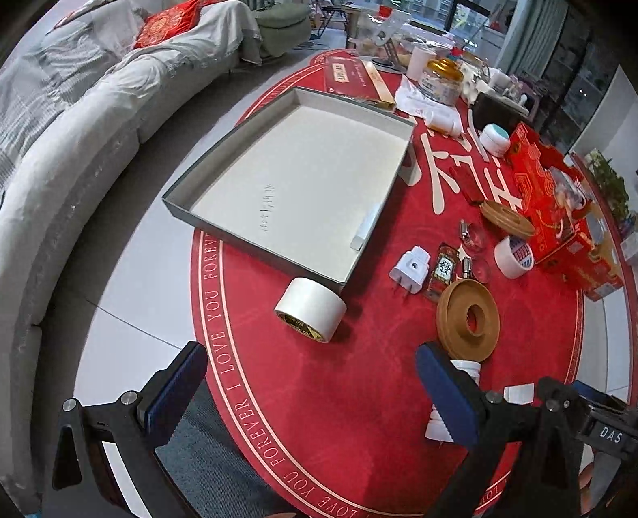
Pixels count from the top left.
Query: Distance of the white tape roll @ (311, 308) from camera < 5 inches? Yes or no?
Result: no
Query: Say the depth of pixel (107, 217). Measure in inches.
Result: roughly 28.4 inches
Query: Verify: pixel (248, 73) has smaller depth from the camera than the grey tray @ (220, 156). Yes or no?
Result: no
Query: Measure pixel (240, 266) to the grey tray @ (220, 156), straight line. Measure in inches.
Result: roughly 5.8 inches
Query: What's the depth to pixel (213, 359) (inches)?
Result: roughly 7.3 inches
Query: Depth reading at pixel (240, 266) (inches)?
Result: roughly 8.9 inches
